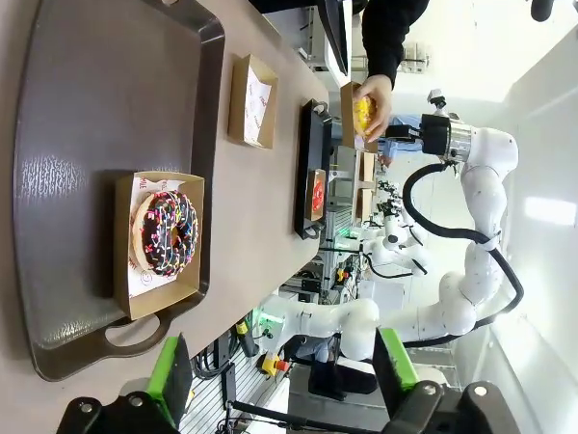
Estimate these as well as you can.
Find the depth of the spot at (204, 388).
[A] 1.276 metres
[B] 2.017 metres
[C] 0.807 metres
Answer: C
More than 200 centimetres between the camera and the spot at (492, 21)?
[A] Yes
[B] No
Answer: A
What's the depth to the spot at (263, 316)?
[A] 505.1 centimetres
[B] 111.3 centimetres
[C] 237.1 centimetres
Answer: B
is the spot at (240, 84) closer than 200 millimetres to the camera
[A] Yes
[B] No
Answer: B
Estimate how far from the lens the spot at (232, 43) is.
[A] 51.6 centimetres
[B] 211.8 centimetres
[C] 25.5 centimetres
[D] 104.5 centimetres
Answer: A
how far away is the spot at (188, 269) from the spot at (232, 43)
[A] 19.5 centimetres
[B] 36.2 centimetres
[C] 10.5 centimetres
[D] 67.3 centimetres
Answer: B
